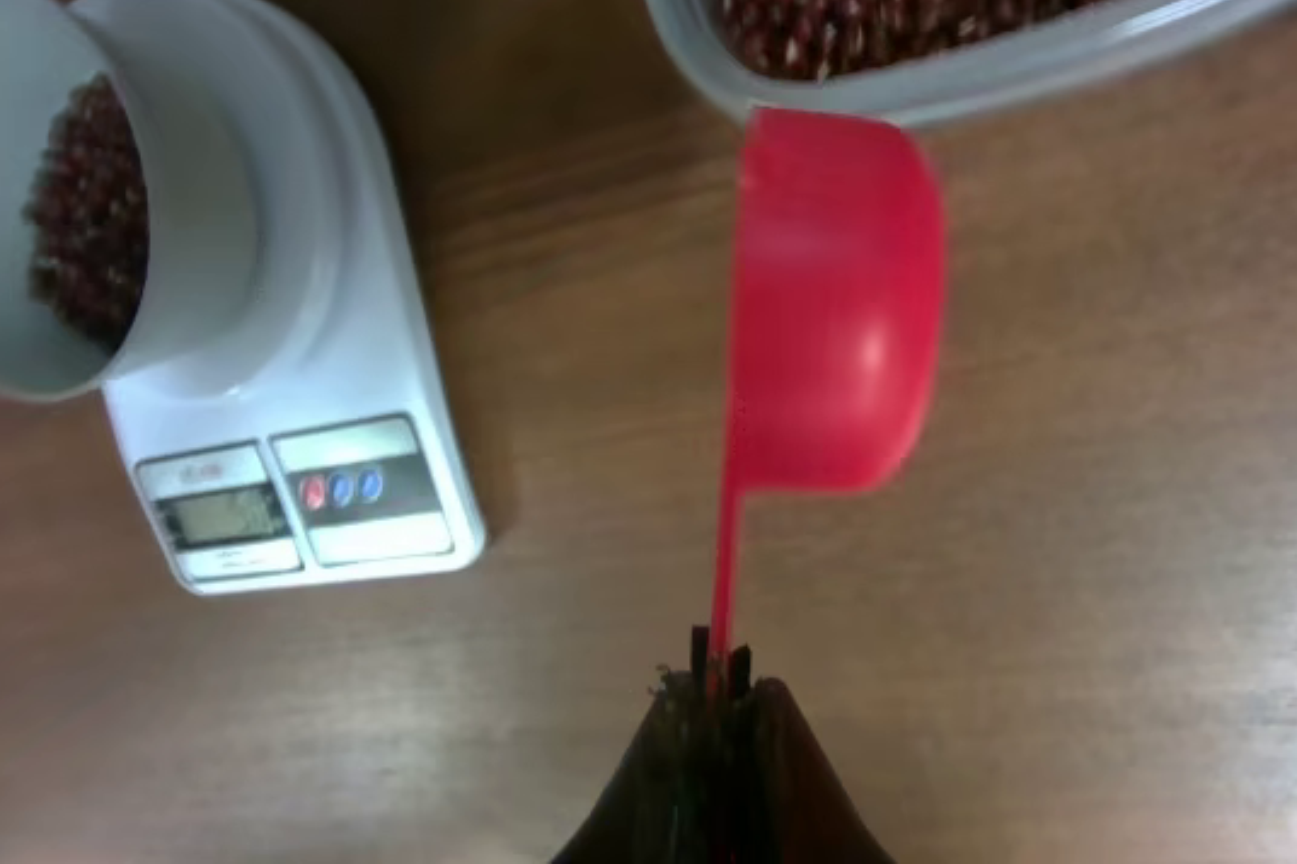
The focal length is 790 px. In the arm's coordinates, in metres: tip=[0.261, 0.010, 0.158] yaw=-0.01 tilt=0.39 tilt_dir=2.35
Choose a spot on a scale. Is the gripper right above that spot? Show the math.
Scale: pixel (286, 436)
Going straight down, the gripper lands at: (888, 458)
Error right in the picture ≈ -0.222 m
Error up in the picture ≈ -0.001 m
Picture right, in the arm's axes = (cos(yaw), sin(yaw)) = (cos(-0.01), sin(-0.01)) = (1.000, -0.010)
Picture up, in the arm's axes = (-sin(yaw), cos(yaw)) = (0.010, 1.000)
Move = error right · picture right + error up · picture up = -0.222 · (1.000, -0.010) + (-0.001) · (0.010, 1.000) = (-0.222, 0.001) m
Goal = tip + move = (0.261, 0.010) + (-0.222, 0.001) = (0.039, 0.011) m
Length of the move = √((-0.222)² + 0.001²) = 0.222 m
Lined up (within 0.02 m)? 0.222 ≥ 0.02, so no
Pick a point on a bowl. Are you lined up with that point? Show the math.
Bowl: pixel (37, 54)
Going straight down, the gripper lands at: (888, 458)
Error right in the picture ≈ -0.266 m
Error up in the picture ≈ 0.127 m
Picture right, in the arm's axes = (cos(yaw), sin(yaw)) = (cos(-0.01), sin(-0.01)) = (1.000, -0.010)
Picture up, in the arm's axes = (-sin(yaw), cos(yaw)) = (0.010, 1.000)
Move = error right · picture right + error up · picture up = -0.266 · (1.000, -0.010) + 0.127 · (0.010, 1.000) = (-0.265, 0.130) m
Goal = tip + move = (0.261, 0.010) + (-0.265, 0.130) = (-0.004, 0.140) m
Length of the move = √((-0.265)² + 0.130²) = 0.295 m
Lined up (within 0.02 m)? 0.295 ≥ 0.02, so no
